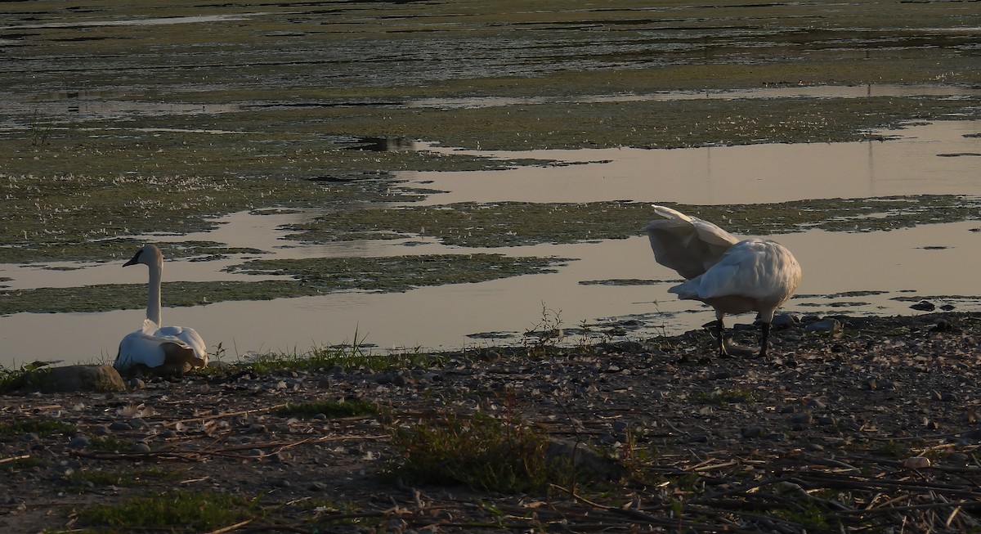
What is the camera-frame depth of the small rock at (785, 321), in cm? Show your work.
Opposite edges: (771, 322), (799, 322)
Actual span across the line of sight ≈ 20.6 cm
Span in the image = 799 - 771 = 28 px
Focal length ≈ 2940 px
Depth = focal length * actual span / span in the image = 2940 * 20.6 / 28 = 2163.0 cm
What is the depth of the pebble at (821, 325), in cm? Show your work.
Opposite edges: (806, 325), (842, 325)
Actual span across the line of sight ≈ 25.4 cm
Span in the image = 842 - 806 = 36 px
Depth = focal length * actual span / span in the image = 2940 * 25.4 / 36 = 2074.3 cm
